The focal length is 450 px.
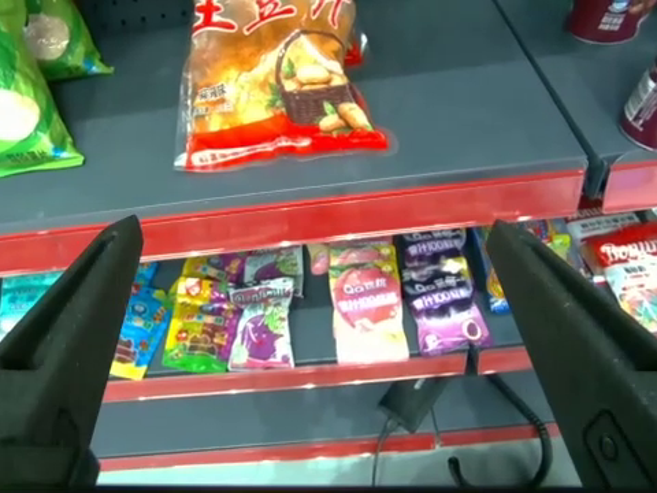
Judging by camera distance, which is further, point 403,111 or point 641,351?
point 403,111

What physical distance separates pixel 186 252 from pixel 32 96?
0.199 metres

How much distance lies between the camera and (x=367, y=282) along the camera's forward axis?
74.2 centimetres

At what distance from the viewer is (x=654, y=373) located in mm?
82

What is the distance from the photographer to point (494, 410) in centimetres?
105.1

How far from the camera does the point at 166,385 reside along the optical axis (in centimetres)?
70.8

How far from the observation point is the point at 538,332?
4.18 inches

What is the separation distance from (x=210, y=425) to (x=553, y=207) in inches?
35.63

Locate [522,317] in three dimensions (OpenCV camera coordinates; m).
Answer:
(0.047, 0.017, 0.113)

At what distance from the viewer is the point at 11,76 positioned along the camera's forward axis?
36.5cm

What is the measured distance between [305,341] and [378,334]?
11.7cm

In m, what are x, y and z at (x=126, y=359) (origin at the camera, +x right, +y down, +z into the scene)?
(-0.330, 0.187, 0.703)

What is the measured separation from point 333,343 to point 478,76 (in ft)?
1.462

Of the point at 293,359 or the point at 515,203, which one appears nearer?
the point at 515,203

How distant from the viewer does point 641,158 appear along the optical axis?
374 millimetres

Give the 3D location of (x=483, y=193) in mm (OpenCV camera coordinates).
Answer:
(125, -42, 376)

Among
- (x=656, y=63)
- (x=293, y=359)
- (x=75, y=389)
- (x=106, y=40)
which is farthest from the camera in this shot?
(x=293, y=359)

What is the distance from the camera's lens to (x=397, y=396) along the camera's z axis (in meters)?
1.019

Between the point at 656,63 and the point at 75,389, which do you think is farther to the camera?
the point at 656,63

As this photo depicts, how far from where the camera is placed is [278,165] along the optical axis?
388 mm

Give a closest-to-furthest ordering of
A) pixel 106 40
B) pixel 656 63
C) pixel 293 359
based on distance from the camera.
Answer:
pixel 656 63
pixel 106 40
pixel 293 359

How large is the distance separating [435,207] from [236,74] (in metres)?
0.199

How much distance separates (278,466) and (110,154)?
2.852 ft
